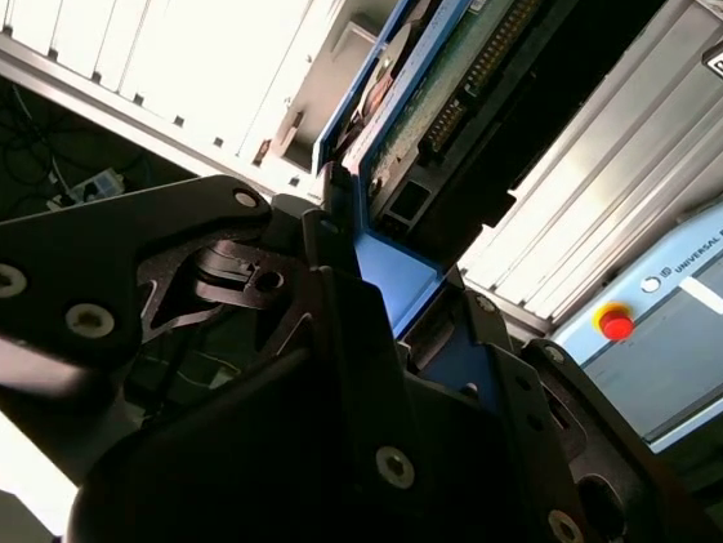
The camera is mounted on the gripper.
Which of these two is further from the camera: the spot at (x=10, y=337), the spot at (x=316, y=70)? the spot at (x=316, y=70)
Can you tell how far the spot at (x=696, y=481) is from the camera? Roughly is fine. Spell it out. two hundred one centimetres
What's the camera depth reading for the spot at (x=701, y=154)? Roughly is fine. Spell it out. forty-seven centimetres
What's the depth of the spot at (x=425, y=258) in this frame? Roughly is fine. Spell it out. fourteen centimetres
